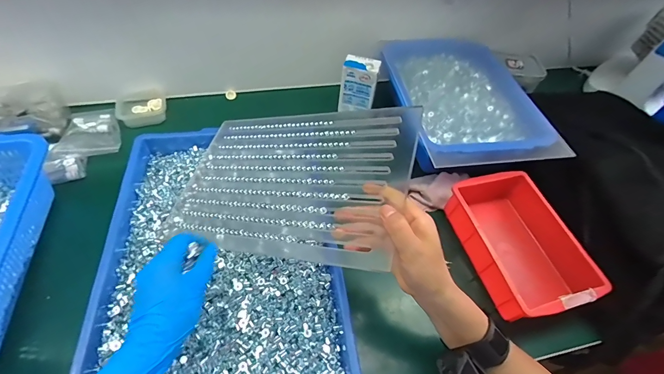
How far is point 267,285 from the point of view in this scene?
1.341 feet

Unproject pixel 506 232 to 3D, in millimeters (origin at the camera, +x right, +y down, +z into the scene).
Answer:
(275, 71, 513)

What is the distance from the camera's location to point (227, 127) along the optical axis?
1.737 ft

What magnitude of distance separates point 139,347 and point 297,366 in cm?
16.6

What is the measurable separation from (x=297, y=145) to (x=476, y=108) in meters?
0.347

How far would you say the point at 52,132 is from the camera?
1.808 ft

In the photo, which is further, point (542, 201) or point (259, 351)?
point (542, 201)

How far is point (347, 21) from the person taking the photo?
32.45 inches

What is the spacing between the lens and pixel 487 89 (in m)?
0.616

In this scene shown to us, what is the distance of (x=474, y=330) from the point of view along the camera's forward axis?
33.2cm

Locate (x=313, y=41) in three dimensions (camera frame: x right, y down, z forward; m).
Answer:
(-0.050, -0.397, 0.891)

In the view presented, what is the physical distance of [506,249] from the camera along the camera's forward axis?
50.3 centimetres

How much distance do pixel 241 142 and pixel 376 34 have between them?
52.0 centimetres

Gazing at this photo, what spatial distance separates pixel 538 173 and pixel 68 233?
0.715 metres

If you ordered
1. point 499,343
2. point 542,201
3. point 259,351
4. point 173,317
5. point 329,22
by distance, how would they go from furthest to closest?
point 329,22, point 542,201, point 259,351, point 499,343, point 173,317

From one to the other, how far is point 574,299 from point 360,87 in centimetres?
45.6

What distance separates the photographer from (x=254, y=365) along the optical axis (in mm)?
359

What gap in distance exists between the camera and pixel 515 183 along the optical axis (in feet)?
1.689

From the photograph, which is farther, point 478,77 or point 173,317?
point 478,77

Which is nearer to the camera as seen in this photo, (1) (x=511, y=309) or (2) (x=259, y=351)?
(2) (x=259, y=351)

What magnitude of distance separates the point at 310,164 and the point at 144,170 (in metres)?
0.285

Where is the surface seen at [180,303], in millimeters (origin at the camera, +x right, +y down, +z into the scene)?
(-140, 108, 300)

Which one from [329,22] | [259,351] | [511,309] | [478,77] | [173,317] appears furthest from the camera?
[329,22]
